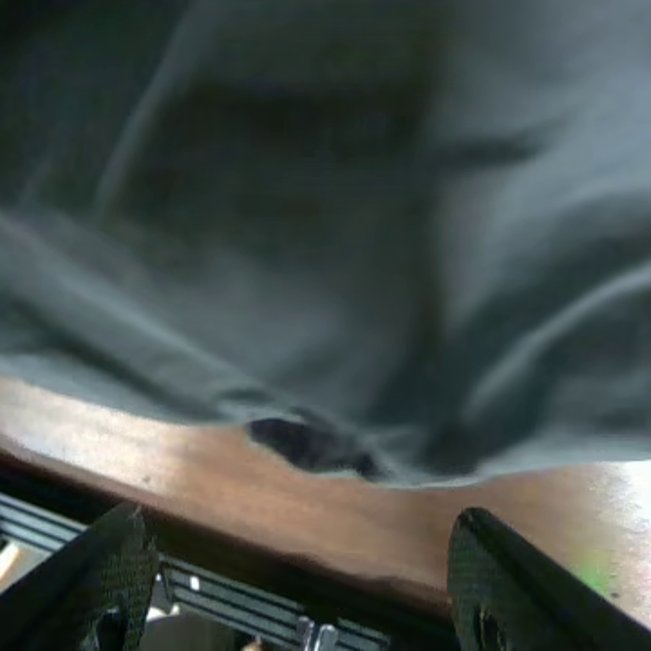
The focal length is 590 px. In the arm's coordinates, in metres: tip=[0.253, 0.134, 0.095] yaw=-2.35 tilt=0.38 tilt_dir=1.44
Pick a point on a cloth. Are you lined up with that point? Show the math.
Cloth: pixel (342, 217)
Going straight down, the gripper lands at: (411, 233)
Offset right in the picture ≈ -0.018 m
Offset up in the picture ≈ 0.009 m
Picture right, in the arm's axes = (cos(yaw), sin(yaw)) = (cos(-2.35), sin(-2.35)) = (-0.703, -0.711)
Picture up, in the arm's axes = (-sin(yaw), cos(yaw)) = (0.711, -0.703)
Move = offset right × picture right + offset up × picture up = -0.018 × (-0.703, -0.711) + 0.009 × (0.711, -0.703) = (0.019, 0.006) m
Target = tip + move = (0.253, 0.134) + (0.019, 0.006) = (0.272, 0.140) m
Length of the move = √(0.019² + 0.006²) = 0.01992 m
Lined up (within 0.02 m)? 0.01992 < 0.02, so yes
